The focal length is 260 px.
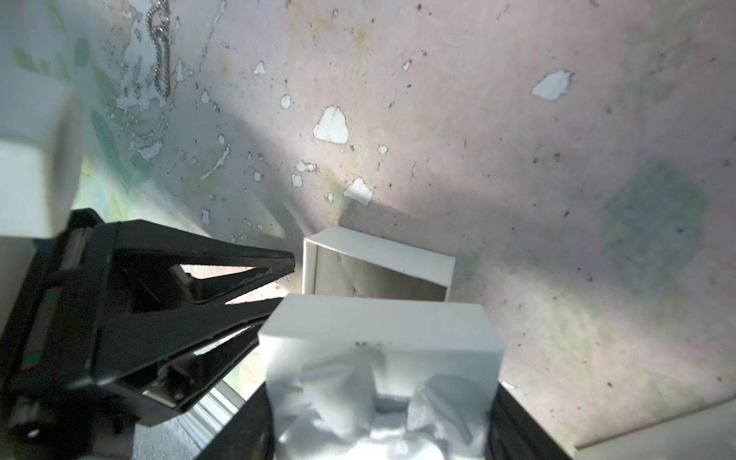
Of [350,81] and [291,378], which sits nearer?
[291,378]

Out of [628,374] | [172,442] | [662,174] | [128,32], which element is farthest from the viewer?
[172,442]

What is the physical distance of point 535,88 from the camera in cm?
10.6

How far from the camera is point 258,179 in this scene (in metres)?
0.171

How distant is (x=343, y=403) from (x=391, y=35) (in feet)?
0.460

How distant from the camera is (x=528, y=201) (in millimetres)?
117

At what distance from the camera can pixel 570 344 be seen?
0.411ft

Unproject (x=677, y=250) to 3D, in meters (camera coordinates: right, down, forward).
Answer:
(0.121, 0.004, 0.102)

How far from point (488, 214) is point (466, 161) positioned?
0.026m

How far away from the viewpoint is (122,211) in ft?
0.788

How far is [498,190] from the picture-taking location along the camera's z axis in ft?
0.394

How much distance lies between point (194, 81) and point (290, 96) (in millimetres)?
77

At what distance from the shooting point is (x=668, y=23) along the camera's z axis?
8.8 centimetres

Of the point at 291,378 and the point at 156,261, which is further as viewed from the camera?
the point at 156,261

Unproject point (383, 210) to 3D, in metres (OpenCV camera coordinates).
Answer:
(0.007, -0.014, 0.144)

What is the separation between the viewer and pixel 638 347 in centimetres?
11.5

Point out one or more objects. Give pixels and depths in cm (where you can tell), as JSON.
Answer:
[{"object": "lid", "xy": [378, 330], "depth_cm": 7.2}, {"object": "necklace", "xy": [160, 59]}]

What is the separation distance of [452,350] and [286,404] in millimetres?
49
